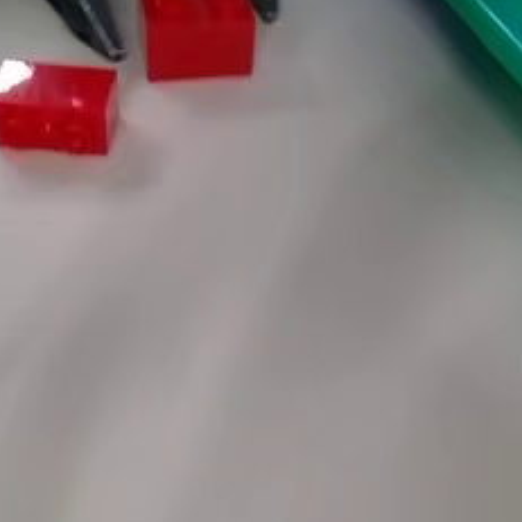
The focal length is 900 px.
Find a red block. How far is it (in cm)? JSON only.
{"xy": [202, 28], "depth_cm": 25.6}
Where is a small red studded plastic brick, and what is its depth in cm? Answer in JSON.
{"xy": [46, 107], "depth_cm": 23.3}
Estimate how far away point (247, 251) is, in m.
0.231
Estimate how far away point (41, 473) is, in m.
0.188
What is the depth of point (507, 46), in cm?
22.9
